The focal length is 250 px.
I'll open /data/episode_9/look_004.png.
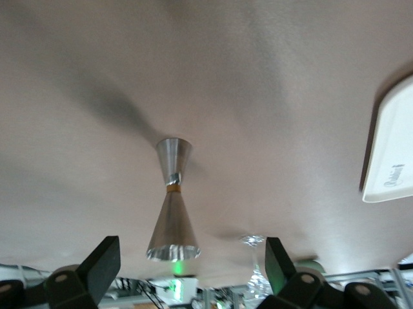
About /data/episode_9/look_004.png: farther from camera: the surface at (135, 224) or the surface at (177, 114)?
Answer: The surface at (135, 224)
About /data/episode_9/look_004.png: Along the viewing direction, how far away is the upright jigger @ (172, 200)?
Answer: 9.4 in
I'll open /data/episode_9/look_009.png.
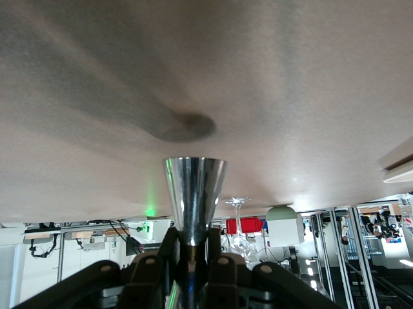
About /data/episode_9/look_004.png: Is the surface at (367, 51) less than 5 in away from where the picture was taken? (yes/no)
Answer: No
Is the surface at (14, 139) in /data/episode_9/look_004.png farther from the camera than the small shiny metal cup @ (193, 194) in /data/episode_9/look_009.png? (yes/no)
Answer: Yes
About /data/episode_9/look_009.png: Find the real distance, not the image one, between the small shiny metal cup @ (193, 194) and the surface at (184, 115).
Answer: 1.6 in
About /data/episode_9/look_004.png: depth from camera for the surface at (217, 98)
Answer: 8.7 in
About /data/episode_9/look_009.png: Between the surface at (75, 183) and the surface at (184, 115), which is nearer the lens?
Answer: The surface at (184, 115)
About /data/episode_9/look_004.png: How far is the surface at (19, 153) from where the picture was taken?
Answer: 10.6 in
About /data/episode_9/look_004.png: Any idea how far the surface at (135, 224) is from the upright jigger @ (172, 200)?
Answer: 11.5 in
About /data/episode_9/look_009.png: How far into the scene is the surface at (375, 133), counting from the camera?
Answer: 7.2 in
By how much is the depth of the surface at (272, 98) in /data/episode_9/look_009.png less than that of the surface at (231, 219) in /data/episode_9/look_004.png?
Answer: 15.2 in
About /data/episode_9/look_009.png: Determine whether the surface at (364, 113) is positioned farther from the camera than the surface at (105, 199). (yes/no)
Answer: No
